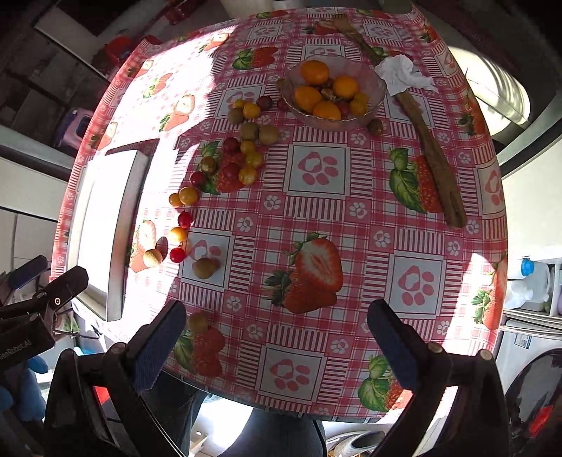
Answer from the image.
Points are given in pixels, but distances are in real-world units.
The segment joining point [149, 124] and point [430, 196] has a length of 48.7 centimetres.
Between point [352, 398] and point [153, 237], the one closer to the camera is point [352, 398].
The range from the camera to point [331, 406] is 19.7 centimetres.
